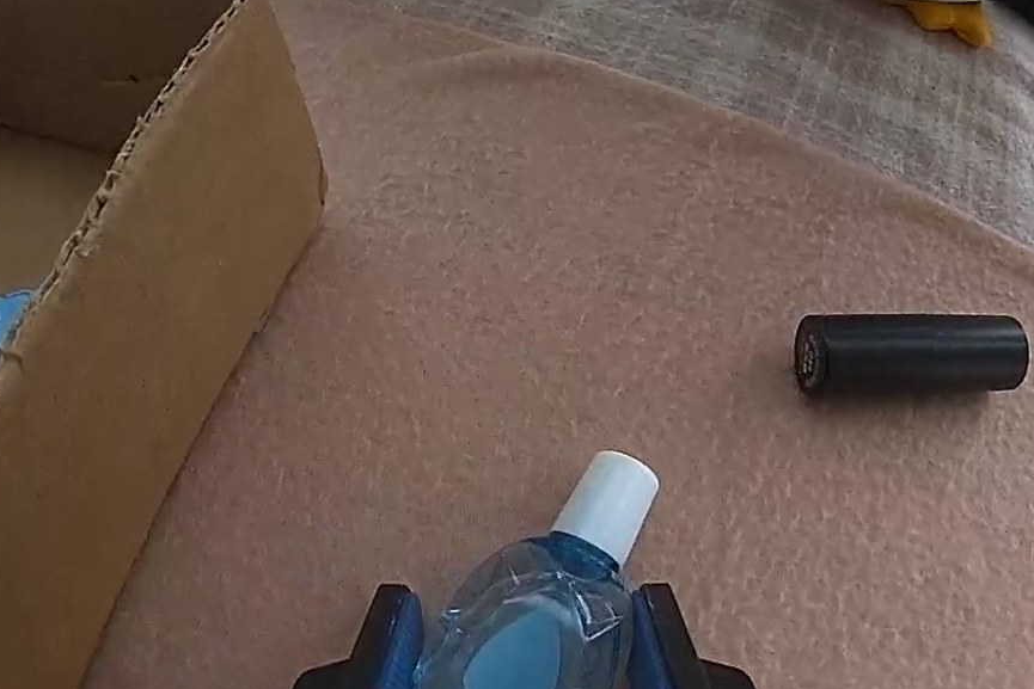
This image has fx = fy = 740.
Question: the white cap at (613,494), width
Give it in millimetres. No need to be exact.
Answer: A gripper closing on the white cap at (613,494) needs an opening of about 13 millimeters.

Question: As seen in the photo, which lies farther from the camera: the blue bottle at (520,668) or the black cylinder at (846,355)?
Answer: Depth comparison of the blue bottle at (520,668) and the black cylinder at (846,355): the farther is the black cylinder.

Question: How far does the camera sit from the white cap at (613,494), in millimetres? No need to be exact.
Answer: The image puts the white cap at (613,494) at a depth of 125 millimeters.

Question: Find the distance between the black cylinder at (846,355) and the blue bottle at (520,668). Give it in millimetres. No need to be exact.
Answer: The real-world distance between the black cylinder at (846,355) and the blue bottle at (520,668) is approximately 82 millimeters.

